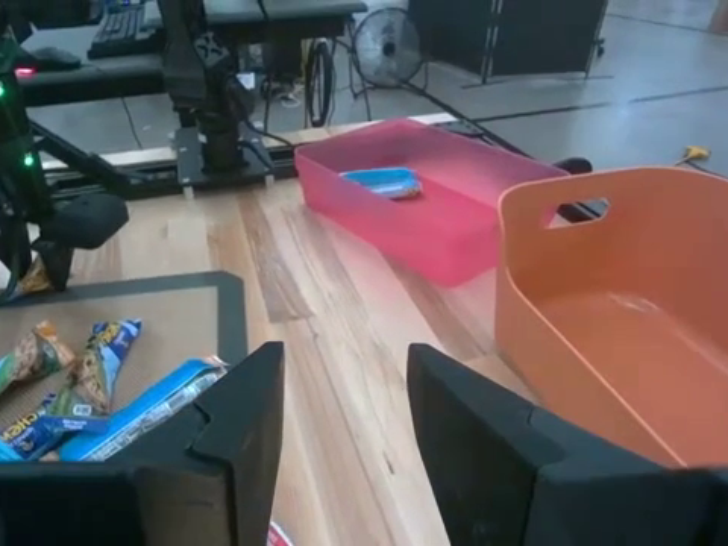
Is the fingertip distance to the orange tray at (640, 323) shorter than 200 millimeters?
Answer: no
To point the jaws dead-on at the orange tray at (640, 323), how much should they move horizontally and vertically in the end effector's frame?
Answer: 271 millimeters right / 125 millimeters down
